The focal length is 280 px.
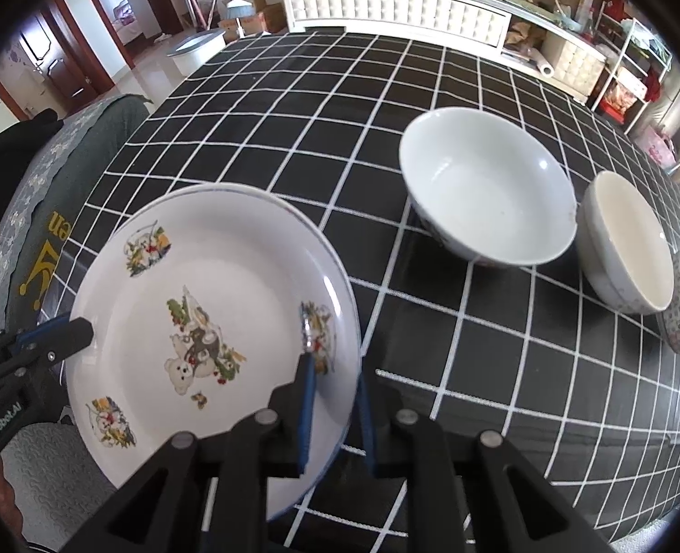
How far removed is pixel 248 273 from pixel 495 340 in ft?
0.500

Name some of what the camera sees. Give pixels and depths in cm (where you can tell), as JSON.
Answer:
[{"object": "smaller cream bowl", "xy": [626, 251]}, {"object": "white cabinet", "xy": [393, 5]}, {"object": "large white bowl", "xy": [484, 187], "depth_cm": 16.9}]

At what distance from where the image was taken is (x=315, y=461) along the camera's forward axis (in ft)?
0.313

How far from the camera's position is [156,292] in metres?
0.146

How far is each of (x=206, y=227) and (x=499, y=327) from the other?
18.8cm

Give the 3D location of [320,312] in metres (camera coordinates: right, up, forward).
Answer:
(-0.009, -0.016, 0.122)

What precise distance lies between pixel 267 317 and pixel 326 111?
0.669 ft

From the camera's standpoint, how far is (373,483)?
0.409 feet

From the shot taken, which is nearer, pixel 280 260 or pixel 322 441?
pixel 322 441

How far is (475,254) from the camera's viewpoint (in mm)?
121

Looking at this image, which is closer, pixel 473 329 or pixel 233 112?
pixel 473 329

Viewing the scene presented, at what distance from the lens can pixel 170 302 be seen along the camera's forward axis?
0.475ft

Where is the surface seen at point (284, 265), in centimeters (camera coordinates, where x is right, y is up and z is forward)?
(-2.7, 0.6, 13.5)

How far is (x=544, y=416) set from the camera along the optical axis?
12.9 centimetres

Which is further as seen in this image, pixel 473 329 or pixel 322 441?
pixel 473 329

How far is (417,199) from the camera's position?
0.126 metres

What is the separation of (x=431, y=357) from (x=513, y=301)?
2.77 inches

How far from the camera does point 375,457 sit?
6.3 centimetres
